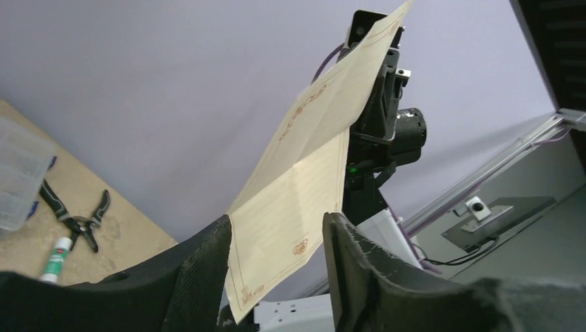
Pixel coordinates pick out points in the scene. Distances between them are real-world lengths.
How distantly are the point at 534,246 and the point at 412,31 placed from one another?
297.6cm

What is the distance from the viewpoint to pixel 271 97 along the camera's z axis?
65.9cm

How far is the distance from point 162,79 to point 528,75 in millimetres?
838

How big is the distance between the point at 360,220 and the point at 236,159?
0.377 m

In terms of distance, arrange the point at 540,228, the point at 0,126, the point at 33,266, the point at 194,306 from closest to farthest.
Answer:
the point at 194,306 < the point at 33,266 < the point at 0,126 < the point at 540,228

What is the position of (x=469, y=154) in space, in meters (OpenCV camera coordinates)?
(0.444, -0.036, 0.761)

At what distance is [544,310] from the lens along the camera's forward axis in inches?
1.25

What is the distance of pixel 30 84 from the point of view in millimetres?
602

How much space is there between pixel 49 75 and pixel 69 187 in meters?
0.238

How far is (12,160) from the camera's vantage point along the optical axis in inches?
18.04

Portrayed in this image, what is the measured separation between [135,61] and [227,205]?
14.74 inches

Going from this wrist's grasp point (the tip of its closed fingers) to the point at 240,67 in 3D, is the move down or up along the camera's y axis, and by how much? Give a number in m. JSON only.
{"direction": "up", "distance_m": 0.240}

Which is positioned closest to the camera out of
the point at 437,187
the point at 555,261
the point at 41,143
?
the point at 41,143

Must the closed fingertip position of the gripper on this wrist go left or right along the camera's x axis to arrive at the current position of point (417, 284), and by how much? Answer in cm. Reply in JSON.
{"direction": "right", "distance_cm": 3.6}

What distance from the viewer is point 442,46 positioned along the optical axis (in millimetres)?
648

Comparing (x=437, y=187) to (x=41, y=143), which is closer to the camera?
(x=41, y=143)

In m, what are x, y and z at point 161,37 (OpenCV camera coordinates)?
(-0.277, -0.265, 0.597)

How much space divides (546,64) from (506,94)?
2.299 m

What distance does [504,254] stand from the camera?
2.768 meters

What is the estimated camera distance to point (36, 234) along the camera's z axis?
458 millimetres

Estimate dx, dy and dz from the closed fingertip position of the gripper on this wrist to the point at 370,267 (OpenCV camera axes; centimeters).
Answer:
(2.8, 0.3, -6.5)

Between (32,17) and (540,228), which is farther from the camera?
(540,228)

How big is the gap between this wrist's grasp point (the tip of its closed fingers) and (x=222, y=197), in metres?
0.611

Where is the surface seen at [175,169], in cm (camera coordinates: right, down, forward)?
(-28.6, 0.3, 69.5)

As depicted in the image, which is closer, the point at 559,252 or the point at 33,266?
the point at 33,266

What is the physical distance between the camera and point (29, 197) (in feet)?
1.442

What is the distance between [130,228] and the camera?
62.9 cm
